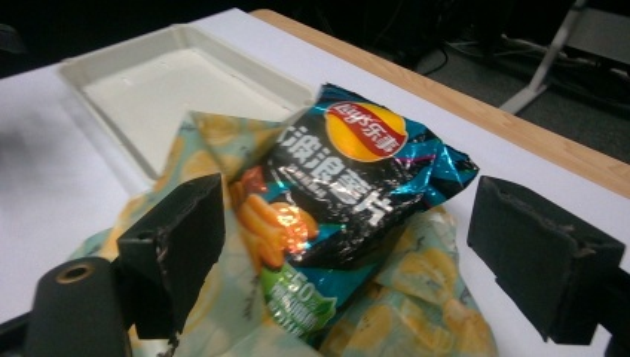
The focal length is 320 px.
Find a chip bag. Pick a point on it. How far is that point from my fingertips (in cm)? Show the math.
Where the fingertips would meet: at (340, 197), depth ≈ 11.2 cm
Chip bag: at (357, 168), depth ≈ 23.0 cm
Forward = object depth − fingertip depth = 23.0 − 11.2 = 11.8 cm
Right of the fingertips ≈ 2.2 cm
Down from the fingertips ≈ -1.3 cm
Distance = √(forward² + right² + down²) = √(11.8² + 2.2² + (-1.3)²) = 12.1 cm
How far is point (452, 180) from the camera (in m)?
0.22
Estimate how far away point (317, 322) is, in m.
0.20
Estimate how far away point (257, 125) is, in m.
0.28
